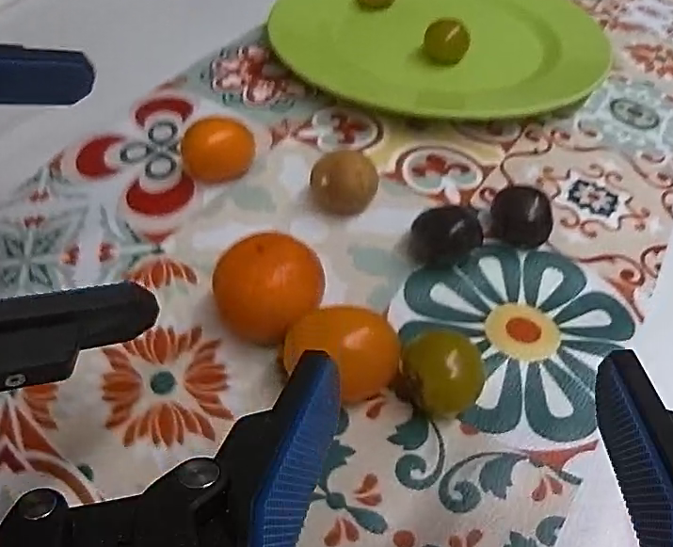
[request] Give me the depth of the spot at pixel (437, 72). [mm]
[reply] 324
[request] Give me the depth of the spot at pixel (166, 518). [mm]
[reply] 78
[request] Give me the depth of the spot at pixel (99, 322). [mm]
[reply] 125
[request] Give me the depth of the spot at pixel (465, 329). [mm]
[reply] 217
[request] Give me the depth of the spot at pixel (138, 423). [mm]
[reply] 196
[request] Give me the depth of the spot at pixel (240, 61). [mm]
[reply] 345
